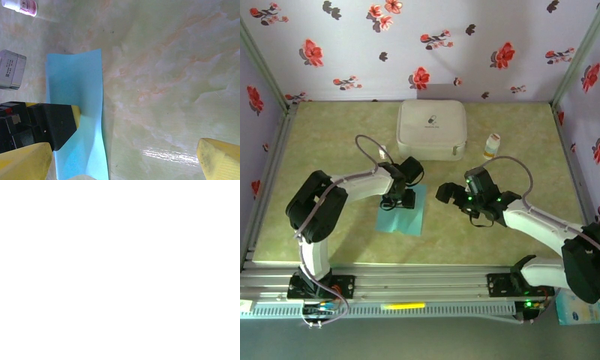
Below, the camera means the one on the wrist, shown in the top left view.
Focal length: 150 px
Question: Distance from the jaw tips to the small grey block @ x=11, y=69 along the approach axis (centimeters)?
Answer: 9.3

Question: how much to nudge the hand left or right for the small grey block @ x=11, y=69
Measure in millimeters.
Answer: left: 128

